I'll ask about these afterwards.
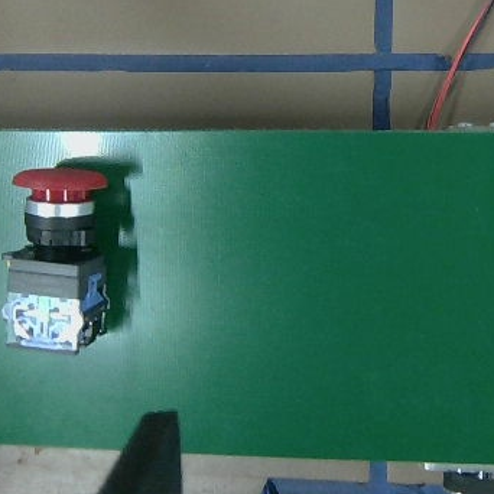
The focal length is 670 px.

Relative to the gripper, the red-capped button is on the left.
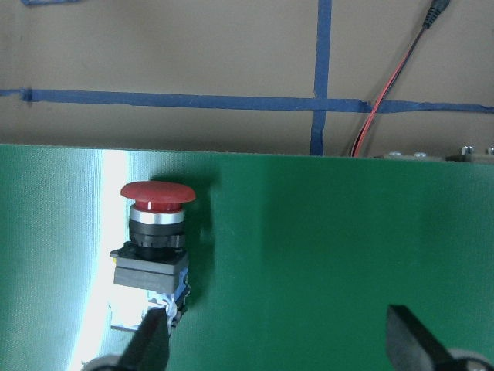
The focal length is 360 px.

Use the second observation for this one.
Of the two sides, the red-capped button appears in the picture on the left.
